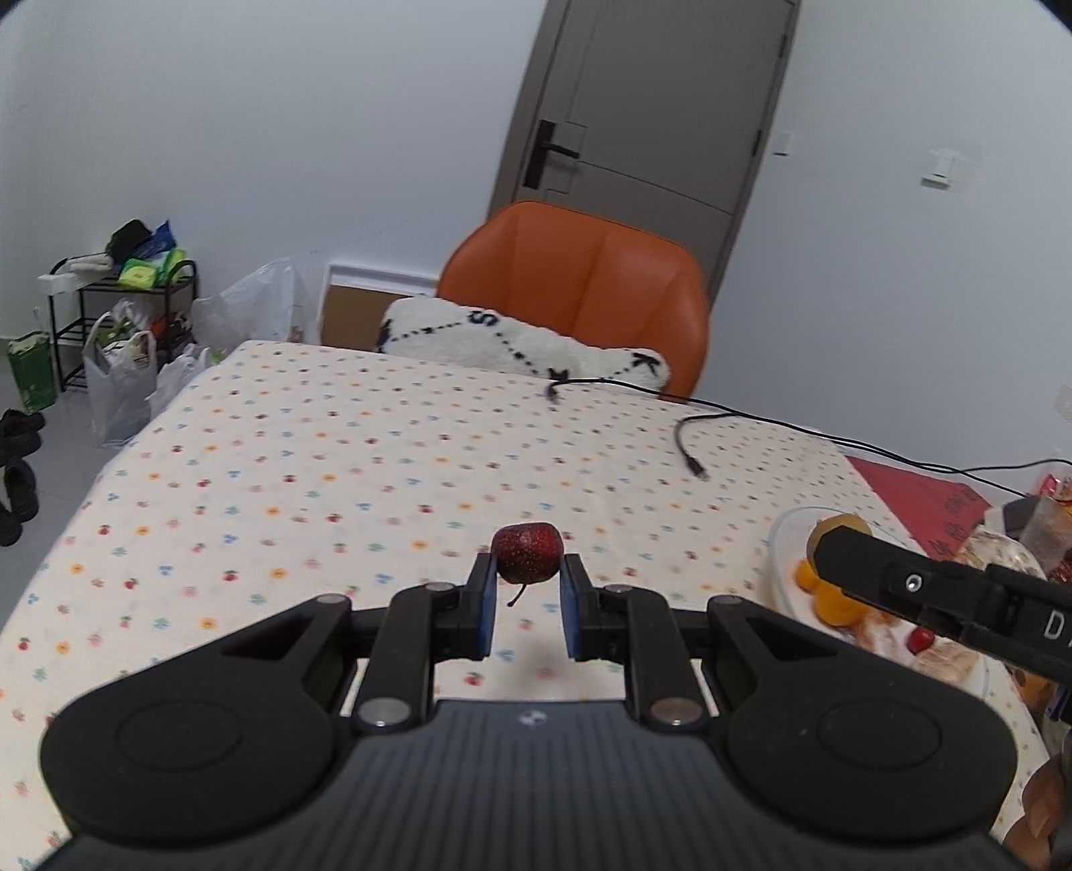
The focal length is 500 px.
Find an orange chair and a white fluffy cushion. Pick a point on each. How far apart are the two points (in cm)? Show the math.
Orange chair: pixel (583, 282), depth ≈ 85.8 cm
White fluffy cushion: pixel (516, 346), depth ≈ 77.1 cm
Gap in the image plane ≈ 18.0 cm
Depth gap = 85.8 − 77.1 = 8.7 cm
Straight-line distance = √(gap in the image plane² + depth gap²) = √(18.0² + 8.7²) = 20.0 cm
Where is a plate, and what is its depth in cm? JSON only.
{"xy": [788, 537], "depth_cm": 30.6}
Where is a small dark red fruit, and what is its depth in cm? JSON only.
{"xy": [528, 551], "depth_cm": 14.9}
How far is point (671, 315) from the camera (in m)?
0.798
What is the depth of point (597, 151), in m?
1.403
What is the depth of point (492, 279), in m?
0.824
